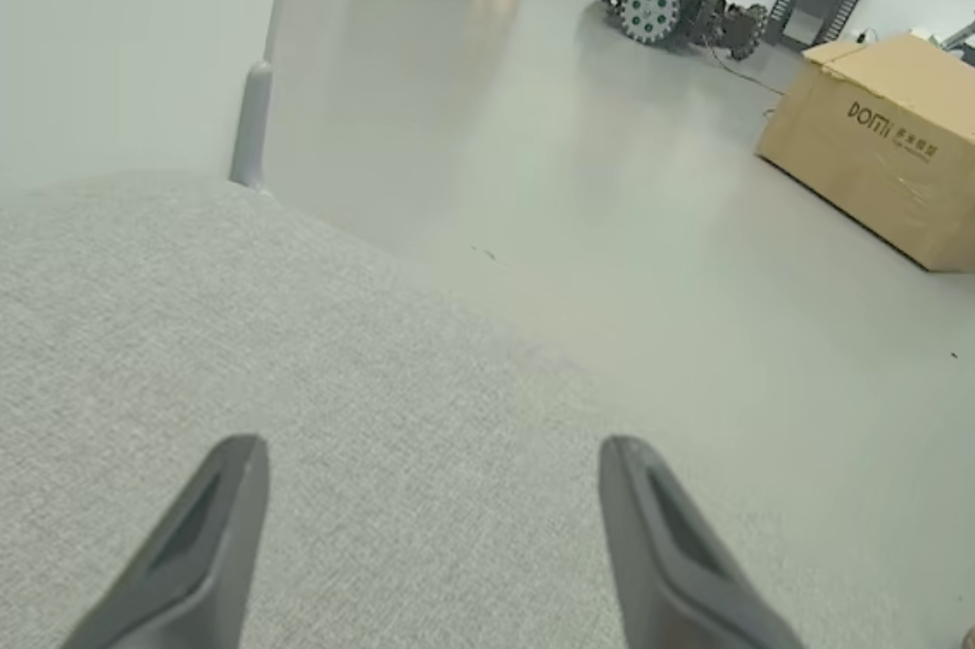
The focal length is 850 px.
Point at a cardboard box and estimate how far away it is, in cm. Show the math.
Location: (924, 149)
Edge pixels: (873, 231), (970, 66)
Size in the image = √((970 − 873)² + (231 − 66)²) = 191 px
Real size ≈ 43.4 cm
Distance = focal length × real size ÷ size in the image = 850 × 43.4 ÷ 191 = 193.1 cm
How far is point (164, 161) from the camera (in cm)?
96.8
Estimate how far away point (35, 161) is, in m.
0.802
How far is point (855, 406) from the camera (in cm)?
135.1
